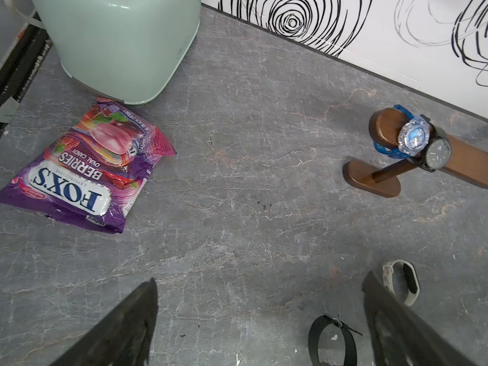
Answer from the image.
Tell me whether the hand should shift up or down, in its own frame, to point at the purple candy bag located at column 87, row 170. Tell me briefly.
It's down in the gripper's frame.

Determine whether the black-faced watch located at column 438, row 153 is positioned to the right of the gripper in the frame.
yes

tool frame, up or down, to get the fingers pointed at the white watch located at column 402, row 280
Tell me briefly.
Go down.

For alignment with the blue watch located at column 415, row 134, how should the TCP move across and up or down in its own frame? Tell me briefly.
It's 19.9 cm right and 2.2 cm down.

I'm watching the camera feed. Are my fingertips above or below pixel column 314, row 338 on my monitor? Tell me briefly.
The fingertips appear above pixel column 314, row 338 in the picture.

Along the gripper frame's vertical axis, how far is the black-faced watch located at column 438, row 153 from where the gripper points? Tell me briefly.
Move 5.1 cm down.

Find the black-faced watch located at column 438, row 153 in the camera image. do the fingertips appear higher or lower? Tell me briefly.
The fingertips are lower in the camera image.

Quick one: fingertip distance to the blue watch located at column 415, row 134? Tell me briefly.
Roughly 29.6 cm.

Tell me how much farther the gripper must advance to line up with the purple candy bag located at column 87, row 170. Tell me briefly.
Roughly 16.9 cm.

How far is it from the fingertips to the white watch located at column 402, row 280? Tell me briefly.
I'd put it at 43.6 cm.

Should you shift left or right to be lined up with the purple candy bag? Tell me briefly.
That's left.

